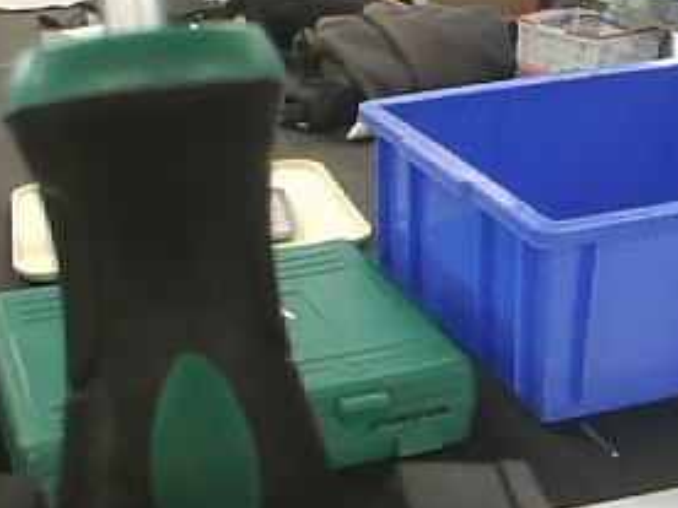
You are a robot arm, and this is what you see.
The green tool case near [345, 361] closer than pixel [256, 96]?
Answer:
no
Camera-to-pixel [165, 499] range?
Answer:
96 millimeters from the camera.
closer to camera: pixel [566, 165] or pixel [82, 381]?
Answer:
Closer: pixel [82, 381]
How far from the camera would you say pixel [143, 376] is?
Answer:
Its depth is about 98 millimeters.
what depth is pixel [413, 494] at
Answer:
Maybe 101 millimeters.
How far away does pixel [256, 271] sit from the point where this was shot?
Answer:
I'd estimate 104 millimeters.
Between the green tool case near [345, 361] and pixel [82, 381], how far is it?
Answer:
It's about 793 millimeters.
